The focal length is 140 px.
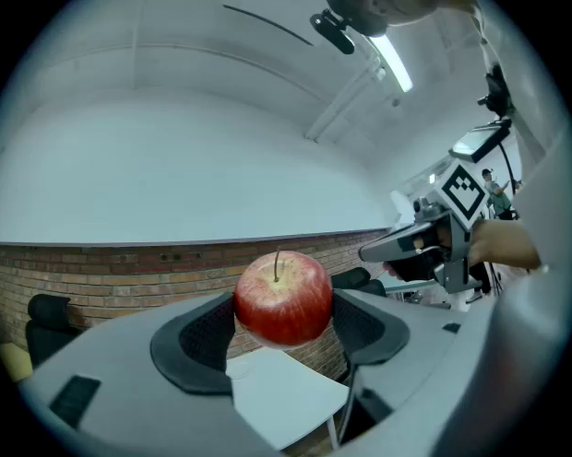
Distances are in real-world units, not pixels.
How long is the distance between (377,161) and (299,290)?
10.624 ft

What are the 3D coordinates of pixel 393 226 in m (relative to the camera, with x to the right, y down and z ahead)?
(1.906, -0.044, 2.113)

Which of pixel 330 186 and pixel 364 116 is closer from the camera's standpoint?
pixel 330 186

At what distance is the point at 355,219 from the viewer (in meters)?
1.434

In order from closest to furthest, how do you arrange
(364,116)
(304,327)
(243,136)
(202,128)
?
(304,327), (202,128), (243,136), (364,116)

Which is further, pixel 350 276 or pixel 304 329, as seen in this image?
pixel 350 276

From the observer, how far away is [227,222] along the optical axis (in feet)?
2.356

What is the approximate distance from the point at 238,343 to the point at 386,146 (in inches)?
135.90

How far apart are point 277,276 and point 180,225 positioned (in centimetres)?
71.3

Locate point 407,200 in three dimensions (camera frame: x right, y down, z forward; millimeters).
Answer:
(2704, -634, 2498)

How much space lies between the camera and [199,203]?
666 mm

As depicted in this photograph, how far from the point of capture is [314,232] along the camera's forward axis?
3.382ft

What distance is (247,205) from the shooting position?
81.8 cm

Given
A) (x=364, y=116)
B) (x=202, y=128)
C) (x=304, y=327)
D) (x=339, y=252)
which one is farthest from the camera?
(x=364, y=116)

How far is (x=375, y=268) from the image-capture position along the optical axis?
5.252ft

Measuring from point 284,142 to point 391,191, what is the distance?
243.3 cm

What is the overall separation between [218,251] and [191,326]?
0.809m

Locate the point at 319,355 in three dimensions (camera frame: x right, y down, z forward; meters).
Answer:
(0.259, 0.977, 0.832)

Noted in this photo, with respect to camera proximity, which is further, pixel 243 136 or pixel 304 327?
pixel 243 136

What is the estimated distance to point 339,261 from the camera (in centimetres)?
127.1

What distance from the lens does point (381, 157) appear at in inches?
88.83

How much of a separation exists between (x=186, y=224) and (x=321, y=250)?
1.019m

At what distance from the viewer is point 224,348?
0.067 meters
